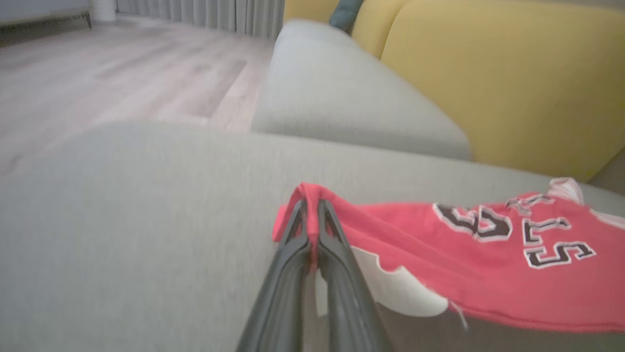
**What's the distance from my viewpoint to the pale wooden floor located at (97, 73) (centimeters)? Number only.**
132.3

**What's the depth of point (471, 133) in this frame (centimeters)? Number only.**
66.9

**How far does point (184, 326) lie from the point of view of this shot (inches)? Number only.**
5.5

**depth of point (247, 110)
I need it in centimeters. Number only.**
129.5

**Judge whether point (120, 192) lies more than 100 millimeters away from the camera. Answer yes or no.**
Yes

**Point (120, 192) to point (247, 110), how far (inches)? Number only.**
46.3

